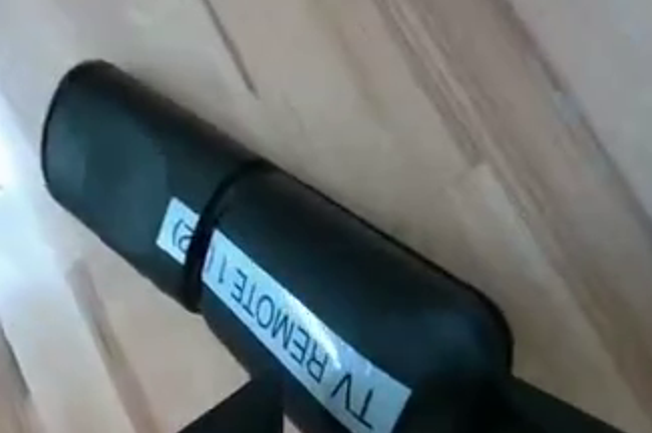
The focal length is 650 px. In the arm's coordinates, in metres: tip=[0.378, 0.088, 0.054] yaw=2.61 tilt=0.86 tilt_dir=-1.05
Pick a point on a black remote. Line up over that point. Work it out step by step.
Black remote: at (287, 309)
Where the gripper would land: (389, 408)
Gap right in the image ≈ -0.017 m
Gap up in the image ≈ 0.018 m
Image right, in the arm's axes = (cos(yaw), sin(yaw)) = (cos(2.61), sin(2.61)) = (-0.862, 0.507)
Image up, in the arm's axes = (-sin(yaw), cos(yaw)) = (-0.507, -0.862)
Move = gap right * image right + gap up * image up = -0.017 * (-0.862, 0.507) + 0.018 * (-0.507, -0.862) = (0.006, -0.024) m
Goal = tip + move = (0.378, 0.088) + (0.006, -0.024) = (0.384, 0.064) m
Distance to move = sqrt(0.006^2 + (-0.024)^2) = 0.025 m
Lined up already (within 0.02 m)? 0.025 >= 0.02, so no
